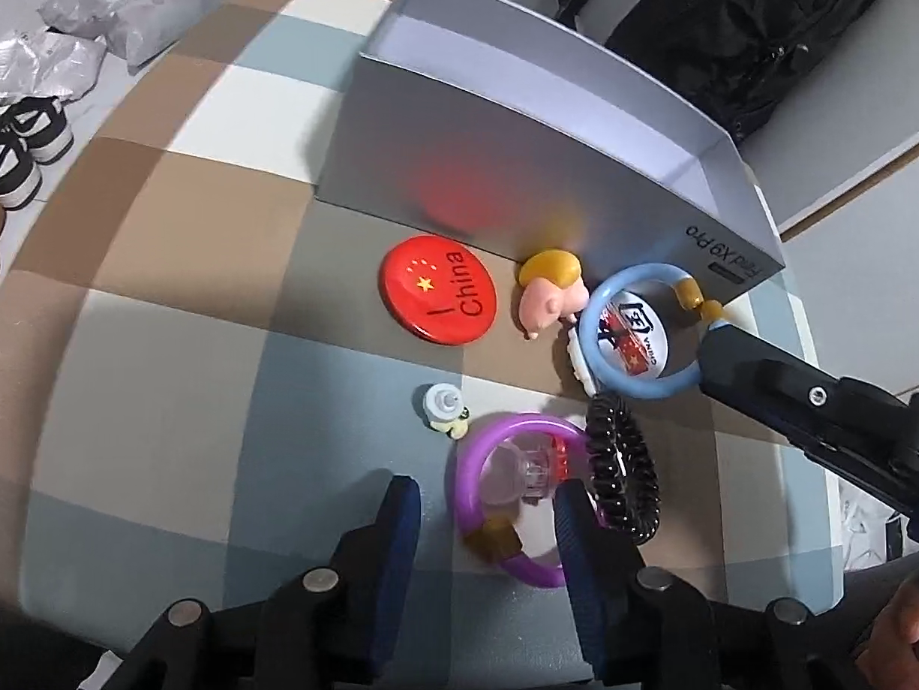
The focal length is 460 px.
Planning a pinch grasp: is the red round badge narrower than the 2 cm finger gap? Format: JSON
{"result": false}

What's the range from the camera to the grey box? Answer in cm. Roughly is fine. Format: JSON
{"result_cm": 12}

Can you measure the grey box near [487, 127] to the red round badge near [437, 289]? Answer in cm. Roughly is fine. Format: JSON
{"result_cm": 6}

